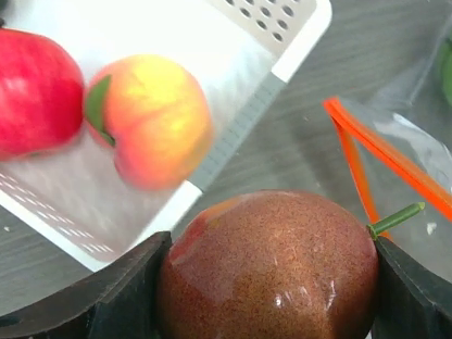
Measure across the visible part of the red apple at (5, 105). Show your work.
True span ≈ 7.3 cm
Edges: (5, 28), (5, 160)
Span in pixels = 160 − 28 = 132 px
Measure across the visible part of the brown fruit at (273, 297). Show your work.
True span ≈ 5.9 cm
Edges: (158, 297), (376, 297)
Span in pixels = 376 − 158 = 218 px
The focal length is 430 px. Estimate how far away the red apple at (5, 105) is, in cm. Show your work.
Distance from the camera = focal length × true span ÷ span in pixels = 430 × 7.3 ÷ 132 = 23.8 cm
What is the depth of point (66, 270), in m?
0.284
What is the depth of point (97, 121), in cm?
23.2
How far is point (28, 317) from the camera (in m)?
0.075
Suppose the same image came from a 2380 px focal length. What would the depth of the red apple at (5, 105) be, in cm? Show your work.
Distance from the camera = focal length × true span ÷ span in pixels = 2380 × 7.3 ÷ 132 = 131.6 cm
